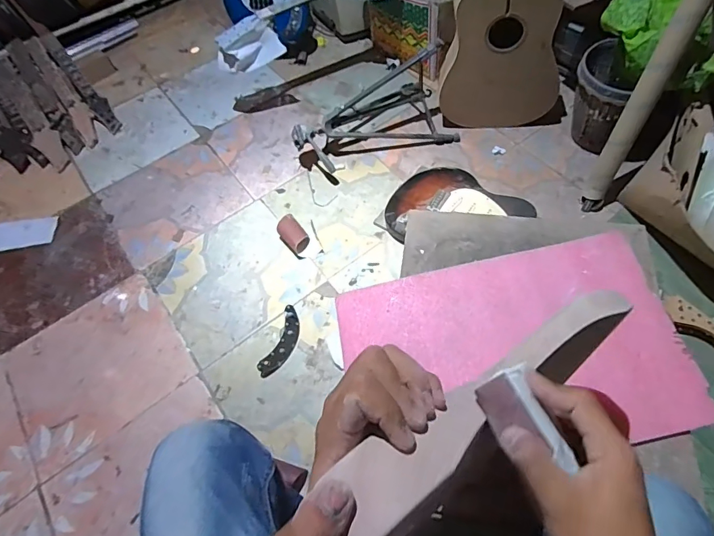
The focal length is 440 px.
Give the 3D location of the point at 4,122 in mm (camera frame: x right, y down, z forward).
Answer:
(-1234, -522, 1654)

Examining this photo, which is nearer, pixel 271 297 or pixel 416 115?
pixel 271 297

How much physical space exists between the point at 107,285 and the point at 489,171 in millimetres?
1211

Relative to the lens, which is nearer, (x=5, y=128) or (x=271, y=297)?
(x=271, y=297)

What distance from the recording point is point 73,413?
46.62 inches

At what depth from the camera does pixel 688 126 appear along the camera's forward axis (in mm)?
1060

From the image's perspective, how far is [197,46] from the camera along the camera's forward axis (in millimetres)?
1857

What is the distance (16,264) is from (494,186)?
4.907 ft

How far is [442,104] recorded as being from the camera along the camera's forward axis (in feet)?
4.654

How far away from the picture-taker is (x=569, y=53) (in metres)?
1.465

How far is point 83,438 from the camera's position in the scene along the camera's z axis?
1.153 meters

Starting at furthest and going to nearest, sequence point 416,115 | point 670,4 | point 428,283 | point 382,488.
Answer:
1. point 416,115
2. point 670,4
3. point 428,283
4. point 382,488

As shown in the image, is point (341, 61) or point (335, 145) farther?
point (341, 61)

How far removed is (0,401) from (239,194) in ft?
2.626

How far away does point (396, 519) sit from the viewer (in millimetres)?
240

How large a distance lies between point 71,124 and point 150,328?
3.008 ft

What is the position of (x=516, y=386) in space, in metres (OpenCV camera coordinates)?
(0.117, 0.085, 0.313)

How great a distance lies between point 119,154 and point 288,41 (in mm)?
752

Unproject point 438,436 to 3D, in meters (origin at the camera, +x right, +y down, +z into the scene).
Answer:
(0.053, 0.105, 0.279)

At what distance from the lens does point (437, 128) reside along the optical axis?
1.434 m

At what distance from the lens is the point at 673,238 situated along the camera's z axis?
3.459 ft

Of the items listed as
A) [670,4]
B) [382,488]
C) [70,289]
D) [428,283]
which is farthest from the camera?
[70,289]

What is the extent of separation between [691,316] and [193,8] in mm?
2219
